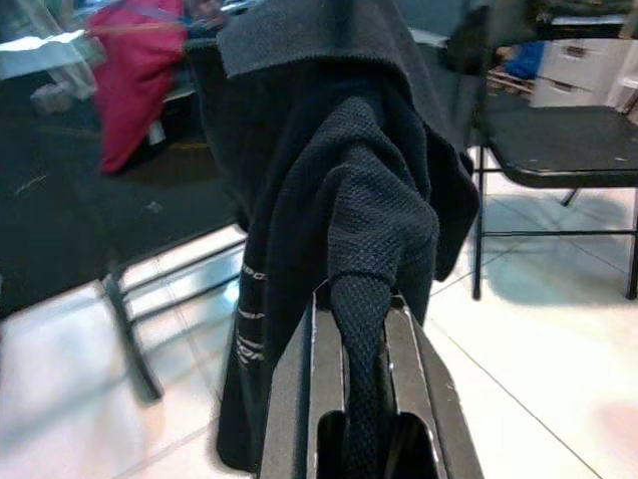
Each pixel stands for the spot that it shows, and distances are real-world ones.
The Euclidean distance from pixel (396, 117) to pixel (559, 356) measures 102 centimeters.
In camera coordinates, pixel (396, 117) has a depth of 13 centimeters.
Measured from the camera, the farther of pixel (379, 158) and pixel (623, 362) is pixel (623, 362).
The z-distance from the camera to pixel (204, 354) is 99 centimeters.
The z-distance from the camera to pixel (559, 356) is 94 centimeters.
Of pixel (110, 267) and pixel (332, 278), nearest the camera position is pixel (332, 278).
